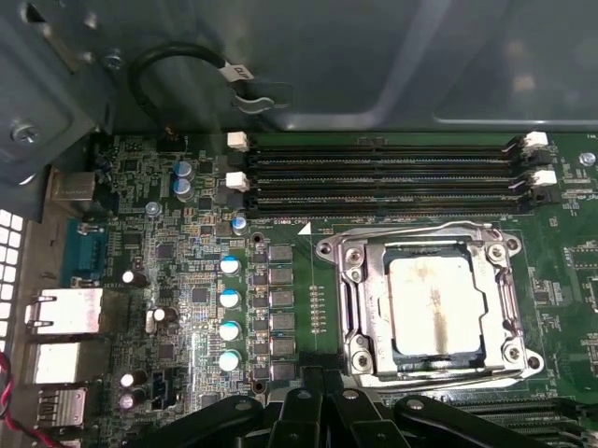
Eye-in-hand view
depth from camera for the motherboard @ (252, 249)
approx. 178 mm

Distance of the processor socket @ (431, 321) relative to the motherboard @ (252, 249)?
approx. 89 mm

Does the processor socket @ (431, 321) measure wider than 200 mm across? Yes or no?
no

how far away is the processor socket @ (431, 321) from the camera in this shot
approx. 166 mm

